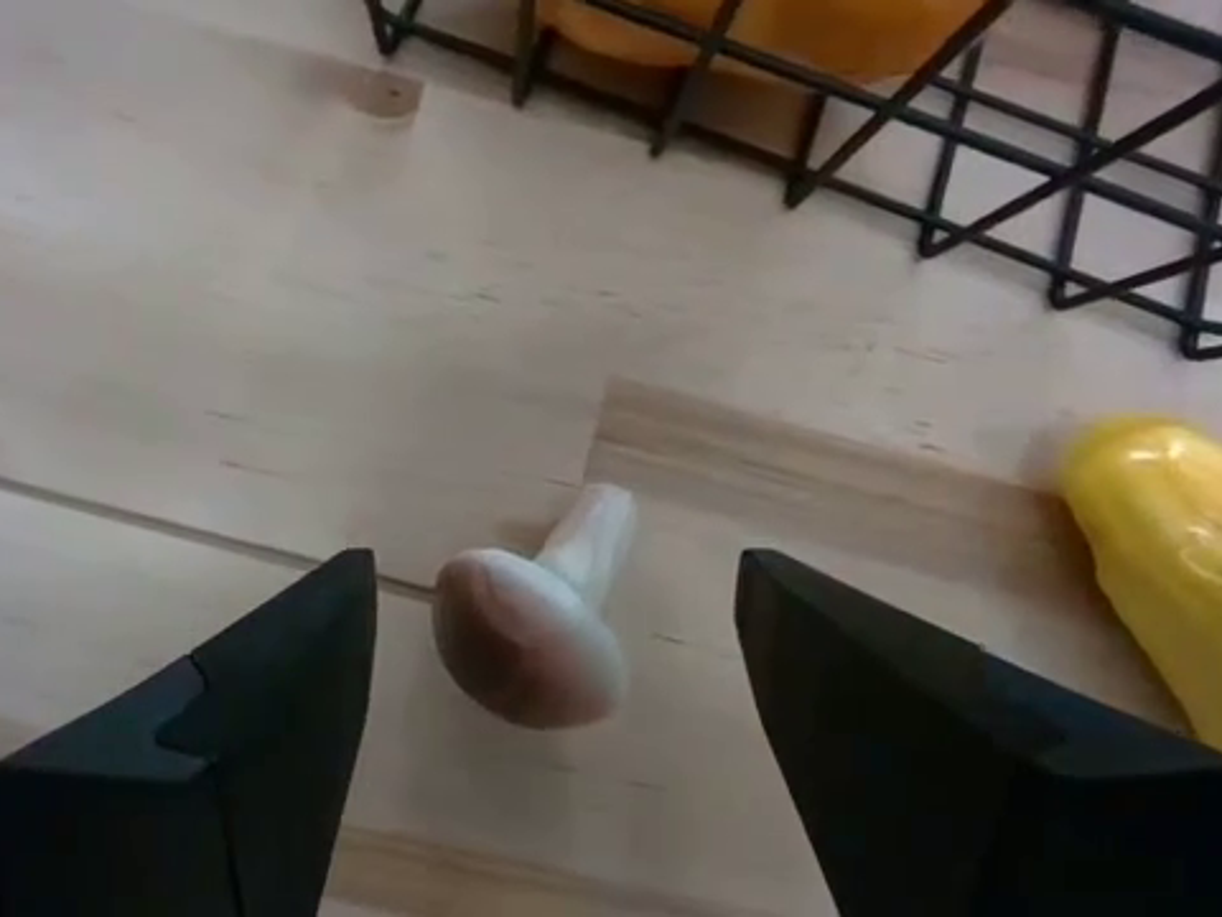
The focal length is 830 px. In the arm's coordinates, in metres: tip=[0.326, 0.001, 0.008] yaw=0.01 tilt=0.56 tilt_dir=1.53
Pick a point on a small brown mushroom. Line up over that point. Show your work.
Small brown mushroom: pixel (530, 627)
Where the gripper would land: (579, 594)
Offset right in the image ≈ -0.007 m
Offset up in the image ≈ -0.005 m
Image right, in the arm's axes = (cos(yaw), sin(yaw)) = (cos(0.01), sin(0.01)) = (1.000, 0.010)
Image up, in the arm's axes = (-sin(yaw), cos(yaw)) = (-0.010, 1.000)
Move = offset right × image right + offset up × image up = -0.007 × (1.000, 0.010) + (-0.005) × (-0.010, 1.000) = (-0.007, -0.005) m
New position = tip + move = (0.326, 0.001) + (-0.007, -0.005) = (0.319, -0.004) m
Distance to move = √((-0.007)² + (-0.005)²) = 0.009 m
Lined up to begin with (within 0.02 m)? 0.009 < 0.02, so yes
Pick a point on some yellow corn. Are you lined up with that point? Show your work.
Yellow corn: pixel (1213, 574)
Where the gripper would land: (579, 594)
Offset right in the image ≈ 0.091 m
Offset up in the image ≈ 0.003 m
Image right, in the arm's axes = (cos(yaw), sin(yaw)) = (cos(0.01), sin(0.01)) = (1.000, 0.010)
Image up, in the arm's axes = (-sin(yaw), cos(yaw)) = (-0.010, 1.000)
Move = offset right × image right + offset up × image up = 0.091 × (1.000, 0.010) + 0.003 × (-0.010, 1.000) = (0.091, 0.004) m
New position = tip + move = (0.326, 0.001) + (0.091, 0.004) = (0.417, 0.005) m
Distance to move = √(0.091² + 0.004²) = 0.091 m
Lined up (within 0.02 m)? 0.091 ≥ 0.02, so no
